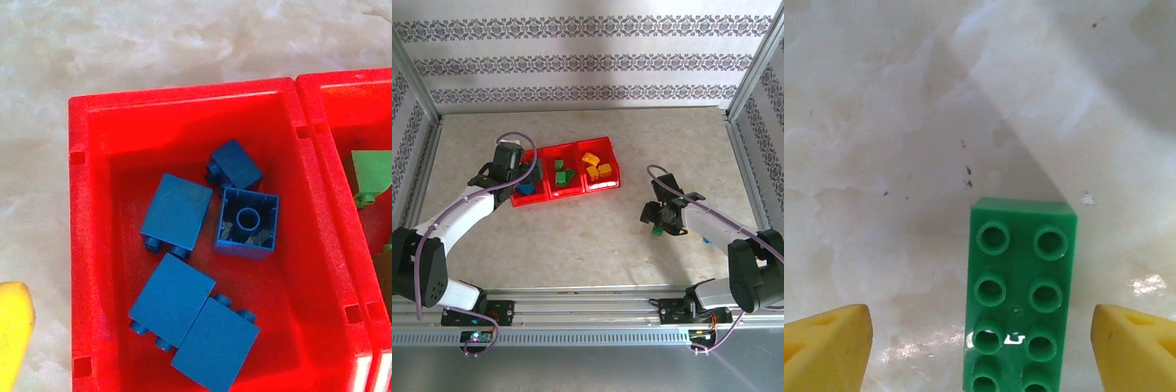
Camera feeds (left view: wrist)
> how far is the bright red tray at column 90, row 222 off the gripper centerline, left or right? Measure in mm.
Left by 57 mm
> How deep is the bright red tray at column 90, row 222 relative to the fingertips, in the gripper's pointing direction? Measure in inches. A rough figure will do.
3 in
